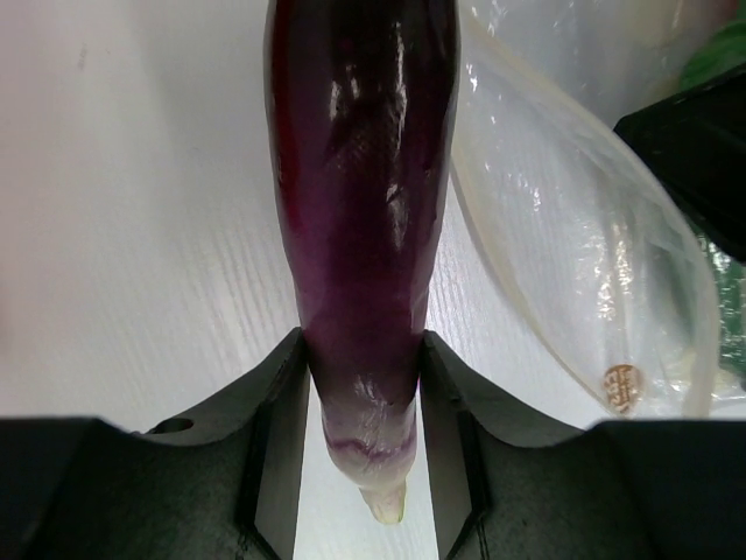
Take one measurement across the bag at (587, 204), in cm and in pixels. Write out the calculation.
Real span ≈ 7.3 cm
Opposite edges: (494, 277), (641, 163)
Span in pixels = sqrt((641 - 494)^2 + (277 - 163)^2) = 186 px
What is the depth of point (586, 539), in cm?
4.1
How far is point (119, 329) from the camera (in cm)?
19.8
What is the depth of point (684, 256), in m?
0.21
